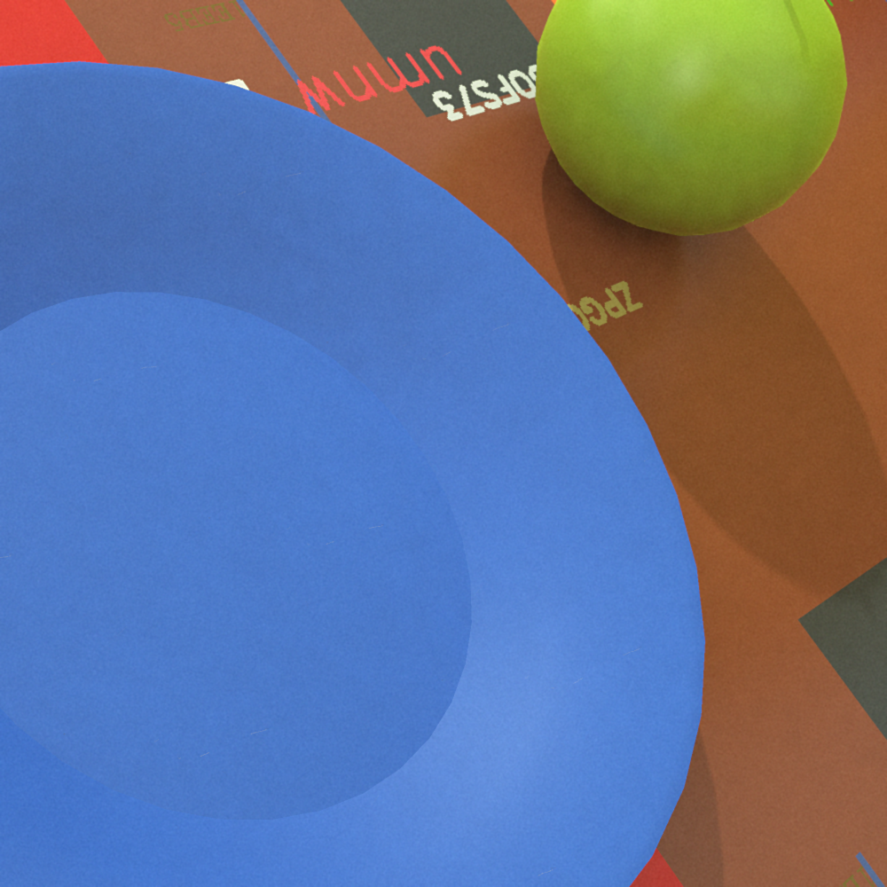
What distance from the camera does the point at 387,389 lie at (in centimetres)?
36.4

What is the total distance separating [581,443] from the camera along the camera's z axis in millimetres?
366

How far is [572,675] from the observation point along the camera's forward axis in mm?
339

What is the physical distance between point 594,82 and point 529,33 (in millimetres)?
70

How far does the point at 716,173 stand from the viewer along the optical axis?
0.397 meters

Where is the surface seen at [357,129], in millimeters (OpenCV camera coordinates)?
(-20, -72, 409)

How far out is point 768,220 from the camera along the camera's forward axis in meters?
0.468

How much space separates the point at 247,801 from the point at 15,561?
0.187 ft

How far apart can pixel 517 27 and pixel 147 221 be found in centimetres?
14.8

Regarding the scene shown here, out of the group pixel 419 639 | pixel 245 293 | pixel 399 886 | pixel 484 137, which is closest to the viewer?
pixel 399 886

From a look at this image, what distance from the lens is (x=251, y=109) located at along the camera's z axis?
14.28 inches

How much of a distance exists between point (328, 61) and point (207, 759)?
0.184 meters

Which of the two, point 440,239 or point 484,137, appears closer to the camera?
point 440,239

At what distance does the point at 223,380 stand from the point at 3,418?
0.152 feet

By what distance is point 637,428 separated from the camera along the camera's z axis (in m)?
0.367

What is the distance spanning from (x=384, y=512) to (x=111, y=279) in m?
0.070

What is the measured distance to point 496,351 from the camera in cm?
37.1

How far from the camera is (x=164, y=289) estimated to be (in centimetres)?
35.1

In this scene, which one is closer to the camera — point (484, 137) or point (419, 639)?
point (419, 639)

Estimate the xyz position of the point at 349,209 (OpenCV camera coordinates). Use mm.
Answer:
(-20, -49, 369)

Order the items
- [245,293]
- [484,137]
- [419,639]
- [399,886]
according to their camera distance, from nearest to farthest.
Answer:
[399,886], [419,639], [245,293], [484,137]

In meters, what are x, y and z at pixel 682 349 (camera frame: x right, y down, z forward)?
(0.057, -0.022, 0.424)
